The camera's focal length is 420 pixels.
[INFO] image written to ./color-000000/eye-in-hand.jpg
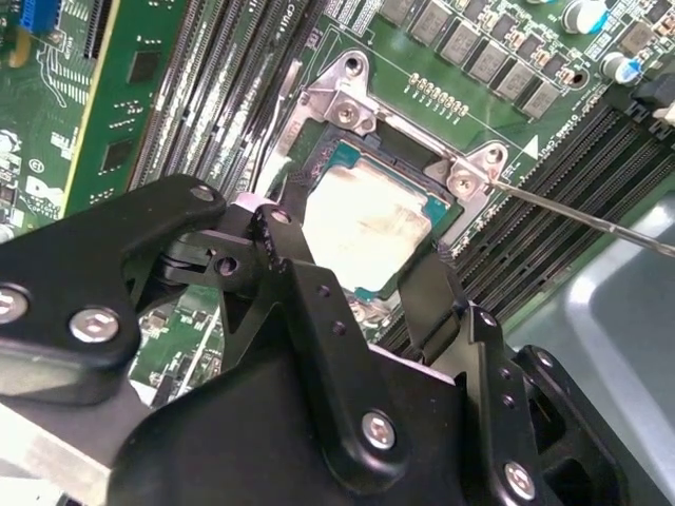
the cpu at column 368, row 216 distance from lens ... 0.148 metres
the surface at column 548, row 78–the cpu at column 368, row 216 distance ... 0.070 metres
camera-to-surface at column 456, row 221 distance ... 0.156 metres
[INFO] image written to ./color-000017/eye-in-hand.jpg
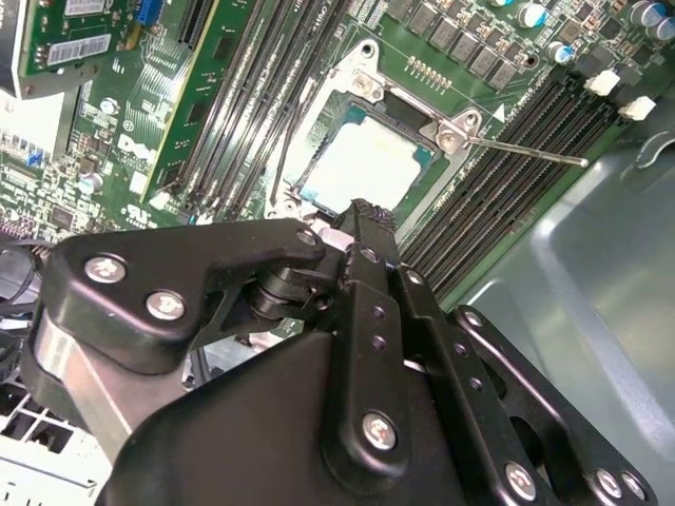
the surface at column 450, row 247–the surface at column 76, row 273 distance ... 0.194 metres
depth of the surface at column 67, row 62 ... 0.139 metres
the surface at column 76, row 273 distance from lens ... 0.064 metres
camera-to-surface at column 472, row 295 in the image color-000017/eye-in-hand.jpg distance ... 0.239 metres
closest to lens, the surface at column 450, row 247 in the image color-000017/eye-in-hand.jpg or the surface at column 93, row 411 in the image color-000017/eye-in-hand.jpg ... the surface at column 93, row 411 in the image color-000017/eye-in-hand.jpg
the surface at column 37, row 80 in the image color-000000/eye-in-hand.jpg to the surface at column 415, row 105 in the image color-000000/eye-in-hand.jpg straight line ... 0.123 metres
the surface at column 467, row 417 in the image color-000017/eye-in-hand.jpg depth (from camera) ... 0.075 metres
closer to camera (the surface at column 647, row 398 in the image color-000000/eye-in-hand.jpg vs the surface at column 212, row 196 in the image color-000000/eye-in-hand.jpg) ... the surface at column 212, row 196 in the image color-000000/eye-in-hand.jpg
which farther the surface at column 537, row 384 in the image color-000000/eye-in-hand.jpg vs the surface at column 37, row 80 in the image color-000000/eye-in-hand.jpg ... the surface at column 37, row 80 in the image color-000000/eye-in-hand.jpg
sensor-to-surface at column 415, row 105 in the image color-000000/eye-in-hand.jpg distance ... 0.135 metres
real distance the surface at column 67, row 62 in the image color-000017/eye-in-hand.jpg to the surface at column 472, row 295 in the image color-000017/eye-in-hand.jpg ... 0.215 metres
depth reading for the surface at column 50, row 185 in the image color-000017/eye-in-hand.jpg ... 0.224 metres
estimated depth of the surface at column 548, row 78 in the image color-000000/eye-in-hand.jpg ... 0.127 metres
